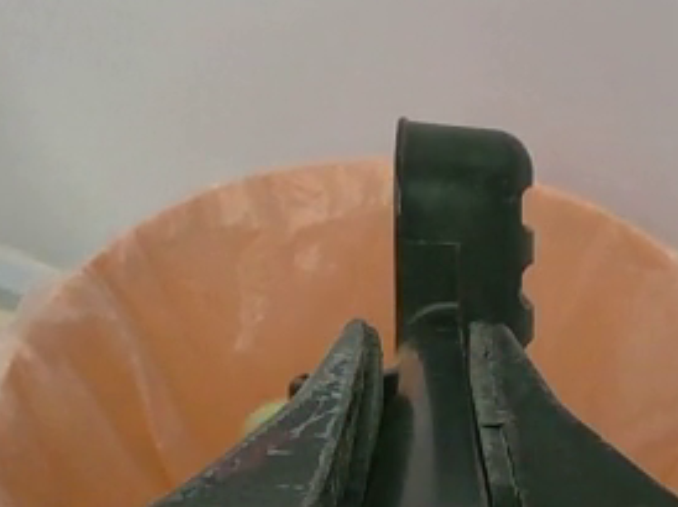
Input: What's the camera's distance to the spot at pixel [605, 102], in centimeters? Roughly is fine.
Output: Roughly 40 centimeters.
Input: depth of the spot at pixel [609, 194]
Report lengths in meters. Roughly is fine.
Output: Roughly 0.42 meters.
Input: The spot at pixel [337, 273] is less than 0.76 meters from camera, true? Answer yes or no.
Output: Yes.
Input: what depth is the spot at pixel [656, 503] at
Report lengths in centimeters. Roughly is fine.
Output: Roughly 8 centimeters.
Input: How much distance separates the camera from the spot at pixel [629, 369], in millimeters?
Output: Roughly 328 millimeters.
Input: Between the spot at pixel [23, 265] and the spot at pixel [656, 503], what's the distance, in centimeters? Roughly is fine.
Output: Roughly 64 centimeters.
